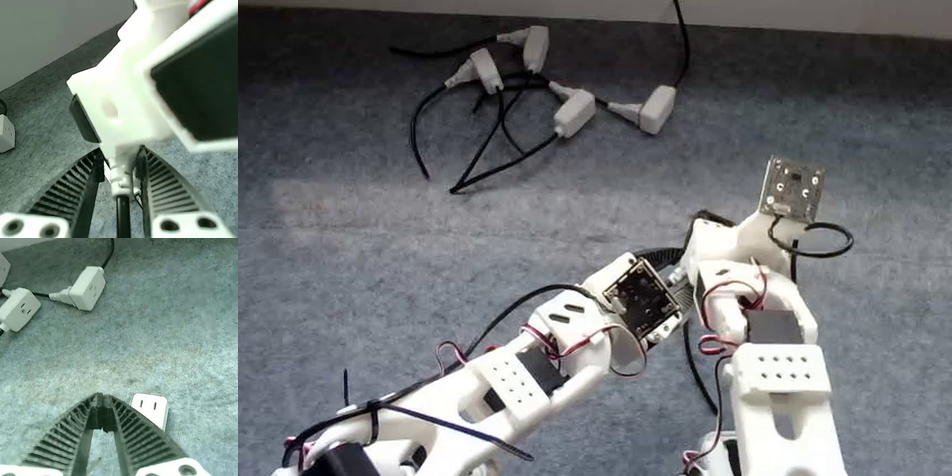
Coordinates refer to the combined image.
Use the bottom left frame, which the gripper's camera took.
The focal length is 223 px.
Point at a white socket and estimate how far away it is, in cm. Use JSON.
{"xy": [149, 408], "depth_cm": 20.3}
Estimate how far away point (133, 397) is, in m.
0.212
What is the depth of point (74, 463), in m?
0.082
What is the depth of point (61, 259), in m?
0.367
